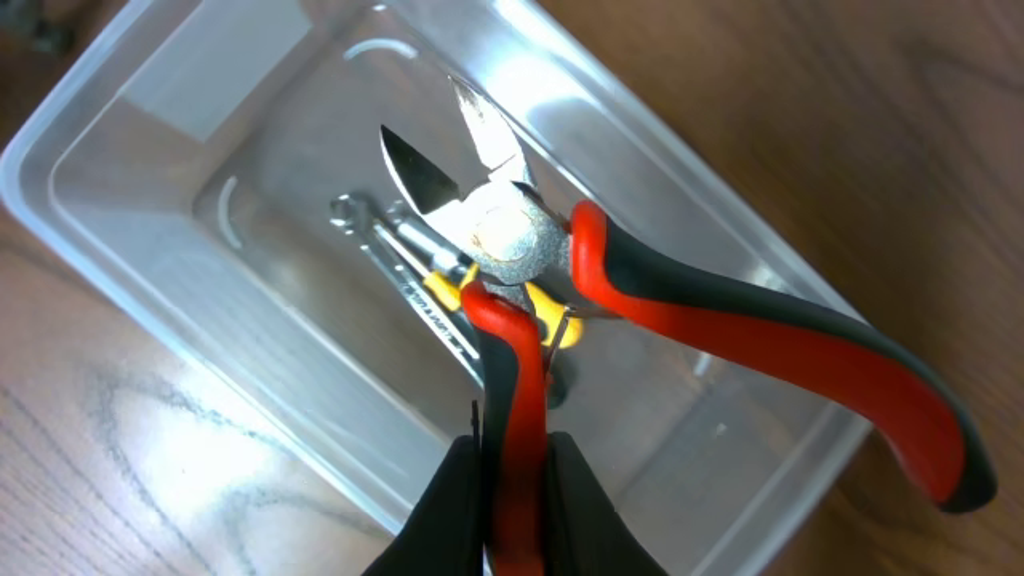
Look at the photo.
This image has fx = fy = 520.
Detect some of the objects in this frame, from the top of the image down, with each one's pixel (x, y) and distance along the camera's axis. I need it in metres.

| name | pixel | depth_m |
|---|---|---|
| clear plastic bin | [191, 164] | 0.260 |
| silver wrench | [354, 215] | 0.288 |
| yellow handled tool | [453, 271] | 0.279 |

